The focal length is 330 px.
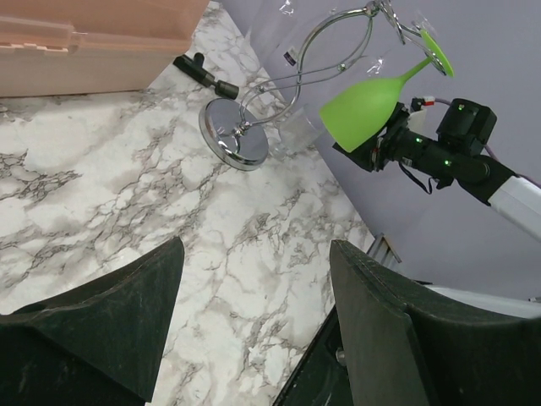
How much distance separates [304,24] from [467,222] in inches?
23.09

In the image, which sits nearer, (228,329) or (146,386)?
(146,386)

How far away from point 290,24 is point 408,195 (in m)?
0.496

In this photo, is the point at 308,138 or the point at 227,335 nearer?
the point at 227,335

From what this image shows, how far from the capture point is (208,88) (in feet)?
2.077

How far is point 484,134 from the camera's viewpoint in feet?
1.641

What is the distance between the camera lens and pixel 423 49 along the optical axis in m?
0.412

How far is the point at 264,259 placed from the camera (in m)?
0.542

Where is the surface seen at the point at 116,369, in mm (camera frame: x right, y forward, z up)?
(-39, 82, -40)

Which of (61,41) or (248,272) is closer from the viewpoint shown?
(61,41)

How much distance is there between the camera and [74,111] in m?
0.421

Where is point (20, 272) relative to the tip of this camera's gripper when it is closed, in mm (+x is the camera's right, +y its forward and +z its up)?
(-233, 162, -44)

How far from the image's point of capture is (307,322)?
546 millimetres

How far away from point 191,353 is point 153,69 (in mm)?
382

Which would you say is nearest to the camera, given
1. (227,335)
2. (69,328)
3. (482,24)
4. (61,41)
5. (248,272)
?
(69,328)

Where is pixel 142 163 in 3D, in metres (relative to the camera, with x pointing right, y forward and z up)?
(-0.181, 0.459, 0.060)

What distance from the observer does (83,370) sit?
6.8cm

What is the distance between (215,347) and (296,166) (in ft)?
1.408

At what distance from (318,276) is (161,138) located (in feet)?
1.195

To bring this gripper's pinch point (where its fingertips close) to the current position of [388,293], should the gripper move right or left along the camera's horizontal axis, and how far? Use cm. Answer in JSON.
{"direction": "right", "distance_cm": 3.7}

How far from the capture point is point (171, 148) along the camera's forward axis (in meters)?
0.506

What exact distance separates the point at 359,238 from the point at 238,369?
1.512 feet

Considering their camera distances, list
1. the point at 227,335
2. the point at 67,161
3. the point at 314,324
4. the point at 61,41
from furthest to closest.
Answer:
the point at 314,324 > the point at 227,335 > the point at 67,161 > the point at 61,41

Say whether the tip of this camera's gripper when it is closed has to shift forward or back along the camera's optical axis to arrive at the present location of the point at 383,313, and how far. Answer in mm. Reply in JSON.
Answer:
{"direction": "back", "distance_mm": 68}

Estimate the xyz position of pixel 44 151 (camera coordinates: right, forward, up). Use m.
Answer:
(-0.261, 0.374, 0.063)

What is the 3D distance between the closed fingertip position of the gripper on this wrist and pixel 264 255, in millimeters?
400

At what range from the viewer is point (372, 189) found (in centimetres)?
82.4
